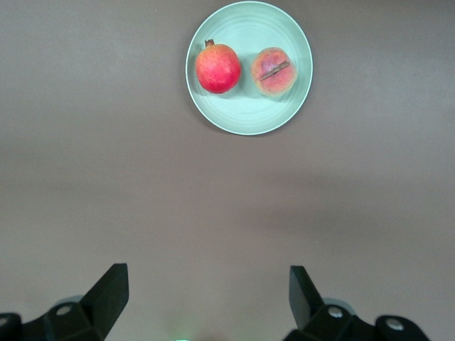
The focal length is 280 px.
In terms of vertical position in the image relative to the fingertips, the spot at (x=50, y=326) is further down.
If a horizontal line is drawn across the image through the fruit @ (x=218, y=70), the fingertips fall below it.
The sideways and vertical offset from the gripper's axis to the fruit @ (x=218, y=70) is 0.4cm left and 19.0cm up.
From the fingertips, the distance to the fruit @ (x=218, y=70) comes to 36.0cm.
